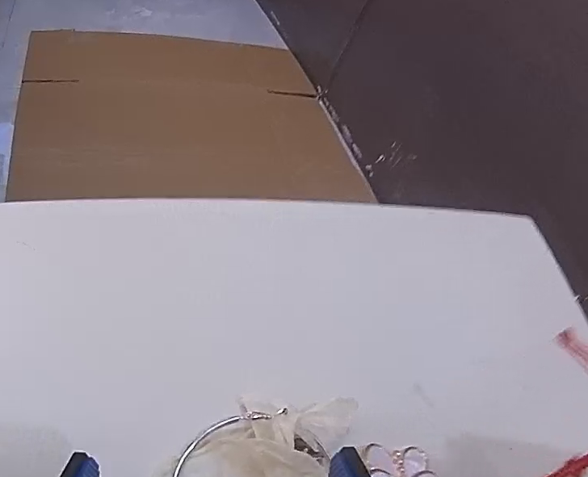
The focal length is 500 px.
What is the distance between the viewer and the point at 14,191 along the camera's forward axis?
721 millimetres

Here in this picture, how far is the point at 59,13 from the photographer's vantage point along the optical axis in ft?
3.725

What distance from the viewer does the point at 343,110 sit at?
1131 mm

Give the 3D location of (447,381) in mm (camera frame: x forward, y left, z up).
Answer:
(192, -64, -56)

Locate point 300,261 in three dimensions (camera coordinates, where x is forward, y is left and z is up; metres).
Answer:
(0.203, -0.003, -0.009)

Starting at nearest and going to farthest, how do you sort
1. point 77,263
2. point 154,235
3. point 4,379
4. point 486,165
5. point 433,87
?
point 4,379 < point 77,263 < point 154,235 < point 486,165 < point 433,87

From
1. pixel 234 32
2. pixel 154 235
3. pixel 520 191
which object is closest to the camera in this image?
pixel 154 235

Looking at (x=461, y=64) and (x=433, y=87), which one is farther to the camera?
(x=433, y=87)

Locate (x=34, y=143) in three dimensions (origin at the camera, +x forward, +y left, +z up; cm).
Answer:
(80.3, 45.7, 19.0)

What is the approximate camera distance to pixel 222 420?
5.81 inches

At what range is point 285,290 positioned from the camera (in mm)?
191

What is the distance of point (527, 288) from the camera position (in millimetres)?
253

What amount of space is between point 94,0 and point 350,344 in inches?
55.19

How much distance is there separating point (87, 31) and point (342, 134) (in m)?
0.676

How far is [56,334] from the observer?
0.473 feet

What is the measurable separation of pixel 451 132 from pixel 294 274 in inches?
28.57

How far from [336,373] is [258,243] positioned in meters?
0.061

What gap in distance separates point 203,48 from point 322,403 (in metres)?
1.188

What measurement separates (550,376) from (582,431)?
3.3 centimetres

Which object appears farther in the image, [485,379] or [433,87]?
[433,87]

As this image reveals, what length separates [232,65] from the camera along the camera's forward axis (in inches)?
46.44

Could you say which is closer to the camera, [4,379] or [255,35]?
[4,379]

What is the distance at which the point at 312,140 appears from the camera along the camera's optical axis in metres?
1.079
